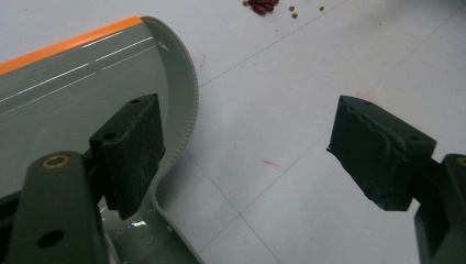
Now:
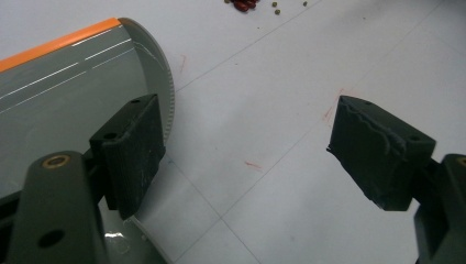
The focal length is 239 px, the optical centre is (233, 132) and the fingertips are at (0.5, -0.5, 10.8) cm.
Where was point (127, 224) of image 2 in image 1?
[151, 214]
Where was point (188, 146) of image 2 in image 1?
[207, 143]
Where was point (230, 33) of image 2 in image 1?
[248, 34]
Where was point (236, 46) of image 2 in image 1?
[255, 47]
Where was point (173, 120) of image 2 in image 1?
[197, 115]
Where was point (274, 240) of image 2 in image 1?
[292, 239]
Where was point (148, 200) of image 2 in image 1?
[169, 195]
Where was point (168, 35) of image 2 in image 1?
[188, 35]
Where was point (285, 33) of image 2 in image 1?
[302, 36]
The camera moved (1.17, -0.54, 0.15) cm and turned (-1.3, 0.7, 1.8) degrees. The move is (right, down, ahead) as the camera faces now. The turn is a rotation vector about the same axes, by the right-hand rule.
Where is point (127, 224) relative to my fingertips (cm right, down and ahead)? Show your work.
Same point in image 1: (151, 214)
Lens distortion: small
Corrected for the turn = (151, 214) rotated by (1.3, -0.7, -1.8) degrees = (151, 211)
Shift in x = 151 - 127 = 24 px
Pixels from centre = 151 - 233 = -82 px
Depth = (focal length * move right - pixels from centre * move ahead) / shift = (239 * 1.17 - (-82) * 0.15) / 24 = (279.63 - (-12.3)) / 24 = 291.93 / 24 = 12.2 cm
Right of the camera = (x - centre x) * depth / focal length = (127 - 233) * 12.2 / 239 = -5.4 cm
Down from the camera = (y - centre y) * depth / focal length = (224 - 132) * 12.2 / 239 = 4.7 cm
From the fingertips = (right, down, depth) - fingertips = (-5.4, 4.7, 12.2) - (0.5, -0.5, 10.8) = (-5.9, 5.2, 1.4) cm
Between the fingers? no
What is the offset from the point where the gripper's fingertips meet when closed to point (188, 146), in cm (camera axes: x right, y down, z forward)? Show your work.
Same point in image 1: (207, 143)
Lens distortion: small
Corrected for the turn = (207, 143) rotated by (1.3, -0.7, -1.8) degrees = (204, 138)
Shift in x = 204 - 188 = 16 px
Pixels from centre = 204 - 233 = -29 px
Depth = (focal length * move right - pixels from centre * move ahead) / shift = (239 * 1.17 - (-29) * 0.15) / 16 = (279.63 - (-4.35)) / 16 = 283.98 / 16 = 17.7 cm
Right of the camera = (x - centre x) * depth / focal length = (188 - 233) * 17.7 / 239 = -3.3 cm
Down from the camera = (y - centre y) * depth / focal length = (146 - 132) * 17.7 / 239 = 1.0 cm
From the fingertips = (right, down, depth) - fingertips = (-3.3, 1.0, 17.7) - (0.5, -0.5, 10.8) = (-3.8, 1.5, 6.9) cm
Between the fingers? no
